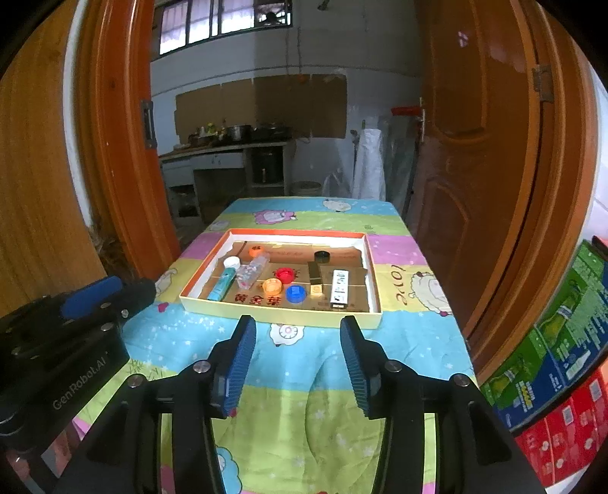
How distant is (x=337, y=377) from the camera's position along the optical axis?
0.251 metres

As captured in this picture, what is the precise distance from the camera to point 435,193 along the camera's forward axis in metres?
0.899

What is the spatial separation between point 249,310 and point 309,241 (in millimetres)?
234

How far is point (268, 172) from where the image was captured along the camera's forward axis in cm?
187.3

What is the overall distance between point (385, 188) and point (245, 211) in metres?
1.396

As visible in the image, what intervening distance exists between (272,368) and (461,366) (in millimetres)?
256

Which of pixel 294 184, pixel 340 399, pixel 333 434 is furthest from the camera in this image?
pixel 294 184

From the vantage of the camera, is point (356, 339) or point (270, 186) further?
point (270, 186)

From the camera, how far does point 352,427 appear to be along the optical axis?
19.6 centimetres

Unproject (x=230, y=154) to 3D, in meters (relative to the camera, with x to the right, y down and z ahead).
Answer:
(-0.563, -0.853, 1.706)

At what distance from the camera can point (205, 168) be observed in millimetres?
1790

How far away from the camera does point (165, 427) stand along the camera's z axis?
18.4 cm

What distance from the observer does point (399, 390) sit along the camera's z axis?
0.066 metres

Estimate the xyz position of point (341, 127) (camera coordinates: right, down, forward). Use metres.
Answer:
(0.403, -1.284, 1.981)

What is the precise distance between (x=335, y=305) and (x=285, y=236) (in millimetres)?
217

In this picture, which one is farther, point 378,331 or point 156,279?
point 156,279

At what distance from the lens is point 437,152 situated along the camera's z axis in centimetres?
83.5

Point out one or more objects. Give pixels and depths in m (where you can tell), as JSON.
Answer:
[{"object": "gold box", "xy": [315, 279], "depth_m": 0.373}, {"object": "white box", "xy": [340, 289], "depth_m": 0.363}, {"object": "clear tube", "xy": [251, 271]}, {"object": "white cap", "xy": [231, 262], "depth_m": 0.428}, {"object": "yellow cap", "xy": [272, 286], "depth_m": 0.378}, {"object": "orange cap", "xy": [257, 250], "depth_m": 0.465}]
